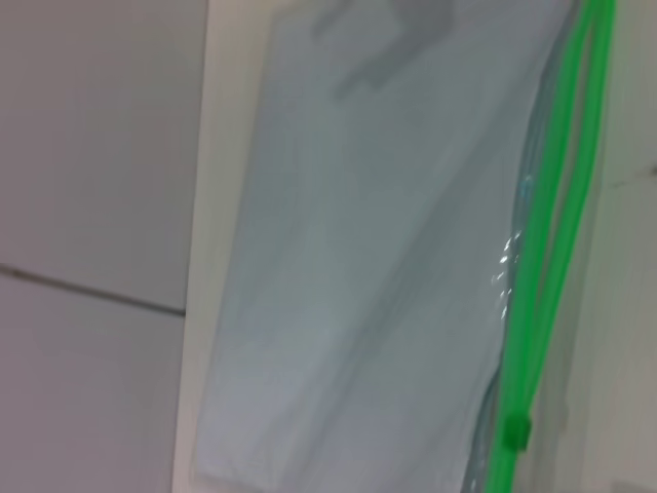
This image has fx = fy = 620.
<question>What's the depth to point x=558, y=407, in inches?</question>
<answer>Approx. 9.6 inches.</answer>
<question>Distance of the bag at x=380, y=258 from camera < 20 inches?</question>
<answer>Yes.</answer>
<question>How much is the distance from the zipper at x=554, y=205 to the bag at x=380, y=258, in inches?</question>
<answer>Approx. 3.7 inches.</answer>
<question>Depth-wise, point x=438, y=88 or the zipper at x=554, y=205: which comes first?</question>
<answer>The zipper at x=554, y=205.</answer>
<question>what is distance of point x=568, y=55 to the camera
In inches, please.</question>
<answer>Approx. 11.1 inches.</answer>
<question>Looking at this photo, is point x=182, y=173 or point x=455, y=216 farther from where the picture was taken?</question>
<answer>Point x=182, y=173.</answer>
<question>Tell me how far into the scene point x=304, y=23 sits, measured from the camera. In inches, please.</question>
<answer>Approx. 17.0 inches.</answer>
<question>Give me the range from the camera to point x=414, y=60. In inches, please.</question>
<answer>Approx. 13.8 inches.</answer>
